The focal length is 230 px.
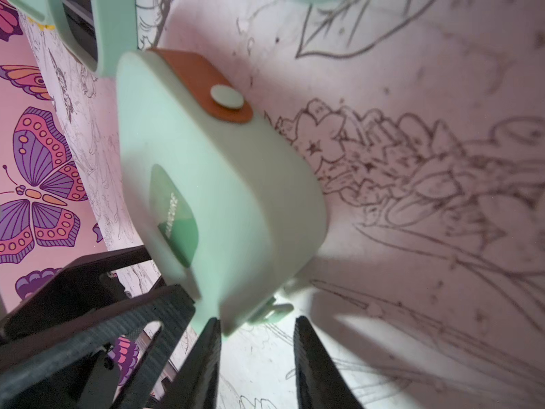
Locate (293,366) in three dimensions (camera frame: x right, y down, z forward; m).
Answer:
(0.010, 0.079, 0.122)

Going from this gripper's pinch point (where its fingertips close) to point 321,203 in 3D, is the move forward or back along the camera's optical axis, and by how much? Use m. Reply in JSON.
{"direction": "back", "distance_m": 0.018}

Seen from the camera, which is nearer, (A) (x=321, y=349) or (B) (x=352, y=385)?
(A) (x=321, y=349)

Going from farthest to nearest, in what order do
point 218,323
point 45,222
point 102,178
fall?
point 45,222
point 102,178
point 218,323

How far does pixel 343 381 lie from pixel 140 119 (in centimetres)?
11.1

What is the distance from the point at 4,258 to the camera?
38.9cm

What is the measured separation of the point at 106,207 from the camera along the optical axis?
33.1 cm

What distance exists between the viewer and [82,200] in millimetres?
470

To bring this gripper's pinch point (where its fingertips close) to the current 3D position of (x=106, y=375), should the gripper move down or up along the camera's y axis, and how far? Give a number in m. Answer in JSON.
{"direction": "down", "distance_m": 0.042}

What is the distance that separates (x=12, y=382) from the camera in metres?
0.071

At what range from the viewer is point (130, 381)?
93 mm

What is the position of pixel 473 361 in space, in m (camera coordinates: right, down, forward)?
(0.053, 0.038, 0.065)

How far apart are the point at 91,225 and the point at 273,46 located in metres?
0.582

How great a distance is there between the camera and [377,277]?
7.5 centimetres

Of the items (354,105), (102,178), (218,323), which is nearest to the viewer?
(354,105)

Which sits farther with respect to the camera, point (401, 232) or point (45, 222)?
point (45, 222)

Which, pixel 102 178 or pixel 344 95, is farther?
pixel 102 178

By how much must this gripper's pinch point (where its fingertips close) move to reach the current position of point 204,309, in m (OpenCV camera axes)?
(-0.027, -0.002, 0.014)

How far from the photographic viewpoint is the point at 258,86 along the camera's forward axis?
0.266ft

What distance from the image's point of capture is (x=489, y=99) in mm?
48

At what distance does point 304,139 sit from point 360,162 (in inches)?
0.77

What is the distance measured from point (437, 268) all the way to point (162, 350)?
0.108 meters

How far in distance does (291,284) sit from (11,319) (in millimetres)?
129

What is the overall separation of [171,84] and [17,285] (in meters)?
0.582

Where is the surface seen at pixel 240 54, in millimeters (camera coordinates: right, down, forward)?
(-12, -51, 82)

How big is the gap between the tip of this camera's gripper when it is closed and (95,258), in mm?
127

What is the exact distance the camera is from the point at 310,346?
78 mm
